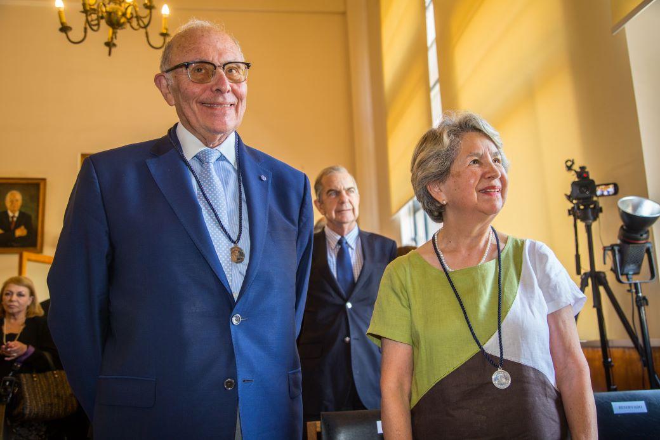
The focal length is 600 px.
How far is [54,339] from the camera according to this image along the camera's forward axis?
5.19 feet

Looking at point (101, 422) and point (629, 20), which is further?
point (629, 20)

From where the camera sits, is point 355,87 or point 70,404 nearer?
point 70,404

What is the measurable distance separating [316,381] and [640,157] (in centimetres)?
205

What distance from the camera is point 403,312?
1830 mm

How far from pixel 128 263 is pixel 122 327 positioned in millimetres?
161

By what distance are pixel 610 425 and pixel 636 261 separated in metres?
1.21

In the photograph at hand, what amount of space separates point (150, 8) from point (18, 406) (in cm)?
385

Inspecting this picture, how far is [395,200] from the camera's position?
7789 millimetres

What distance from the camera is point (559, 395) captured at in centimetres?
171

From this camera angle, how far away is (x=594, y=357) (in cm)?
351

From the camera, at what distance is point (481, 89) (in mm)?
5008

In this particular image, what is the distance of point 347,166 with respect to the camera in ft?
30.7

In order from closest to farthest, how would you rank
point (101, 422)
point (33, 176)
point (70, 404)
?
point (101, 422)
point (70, 404)
point (33, 176)

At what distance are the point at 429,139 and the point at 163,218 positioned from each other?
94cm

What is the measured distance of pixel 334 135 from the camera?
947 cm

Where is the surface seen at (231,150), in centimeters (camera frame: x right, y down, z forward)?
(-29, -21, 178)

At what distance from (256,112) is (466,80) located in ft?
15.2

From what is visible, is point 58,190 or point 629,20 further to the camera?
point 58,190

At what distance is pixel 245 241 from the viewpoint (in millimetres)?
1646

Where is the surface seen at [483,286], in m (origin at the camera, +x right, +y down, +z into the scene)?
(0.46, 0.20, 1.80)

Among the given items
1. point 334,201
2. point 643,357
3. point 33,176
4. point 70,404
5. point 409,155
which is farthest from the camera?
point 33,176

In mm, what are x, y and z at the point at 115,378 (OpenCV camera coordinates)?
(-521, 386, 1459)
